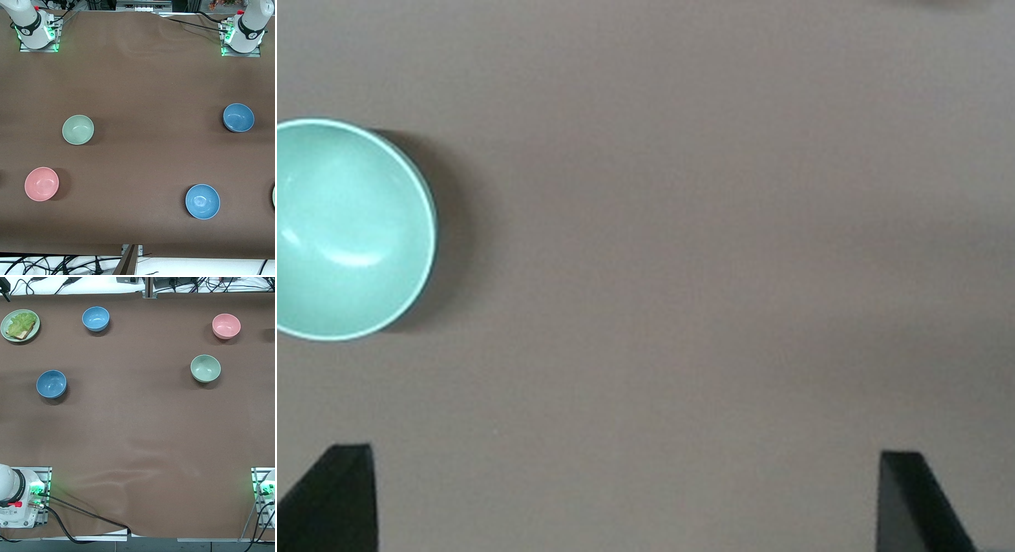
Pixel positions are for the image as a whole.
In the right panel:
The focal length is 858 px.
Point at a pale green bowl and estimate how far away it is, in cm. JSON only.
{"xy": [322, 230], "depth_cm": 55.3}
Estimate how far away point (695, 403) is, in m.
0.573
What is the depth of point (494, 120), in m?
0.547
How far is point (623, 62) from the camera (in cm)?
54.0
